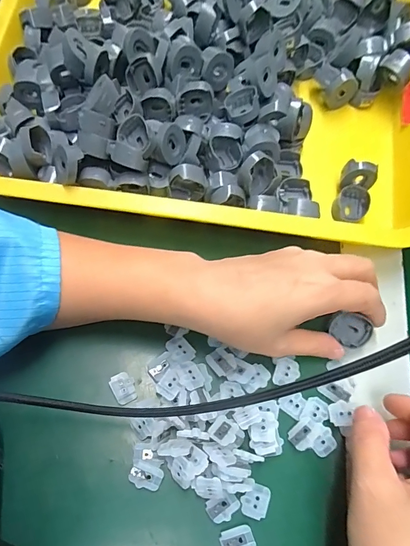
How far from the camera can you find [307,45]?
1.295 feet

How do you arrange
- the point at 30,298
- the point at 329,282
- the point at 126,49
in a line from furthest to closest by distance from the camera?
the point at 126,49
the point at 329,282
the point at 30,298

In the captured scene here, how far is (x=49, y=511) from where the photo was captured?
20.1cm

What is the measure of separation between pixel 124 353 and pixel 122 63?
0.233m

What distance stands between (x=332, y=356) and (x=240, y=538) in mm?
142

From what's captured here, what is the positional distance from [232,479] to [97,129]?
26.6cm

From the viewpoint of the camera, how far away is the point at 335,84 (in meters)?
0.377

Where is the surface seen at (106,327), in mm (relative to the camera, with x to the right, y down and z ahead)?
(-75, 45, 261)

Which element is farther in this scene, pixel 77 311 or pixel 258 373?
pixel 258 373

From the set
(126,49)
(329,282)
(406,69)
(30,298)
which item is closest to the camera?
(30,298)

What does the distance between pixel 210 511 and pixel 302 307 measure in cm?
14.3

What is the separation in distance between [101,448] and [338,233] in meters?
0.234

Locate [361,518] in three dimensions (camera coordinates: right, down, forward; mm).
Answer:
(80, 128, 170)

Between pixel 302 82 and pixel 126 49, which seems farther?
pixel 302 82

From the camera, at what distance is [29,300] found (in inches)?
8.42

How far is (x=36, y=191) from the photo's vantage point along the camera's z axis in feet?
0.918

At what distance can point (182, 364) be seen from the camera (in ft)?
0.821

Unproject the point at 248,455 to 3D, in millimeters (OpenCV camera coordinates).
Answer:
(28, 121, 216)

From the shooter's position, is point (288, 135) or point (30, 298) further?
point (288, 135)

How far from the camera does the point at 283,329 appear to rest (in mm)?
237

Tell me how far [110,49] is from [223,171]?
0.127 m

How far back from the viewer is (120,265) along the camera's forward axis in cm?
23.3

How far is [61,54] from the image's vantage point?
0.310 metres
